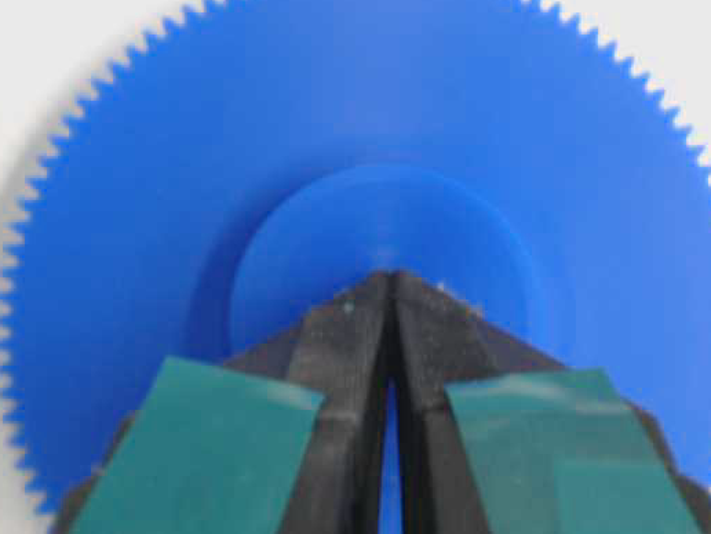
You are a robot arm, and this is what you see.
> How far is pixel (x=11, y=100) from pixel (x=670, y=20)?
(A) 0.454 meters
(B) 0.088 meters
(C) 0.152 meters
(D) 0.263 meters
B
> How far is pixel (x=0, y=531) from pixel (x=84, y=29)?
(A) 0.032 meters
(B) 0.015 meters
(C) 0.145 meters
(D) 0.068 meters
D
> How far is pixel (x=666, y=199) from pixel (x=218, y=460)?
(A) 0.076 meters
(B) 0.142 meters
A
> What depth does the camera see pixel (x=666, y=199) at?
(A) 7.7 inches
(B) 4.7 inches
B
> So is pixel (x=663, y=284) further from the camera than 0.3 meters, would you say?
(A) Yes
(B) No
B
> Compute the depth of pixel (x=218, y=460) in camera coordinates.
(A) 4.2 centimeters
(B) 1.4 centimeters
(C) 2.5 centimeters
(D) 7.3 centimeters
D
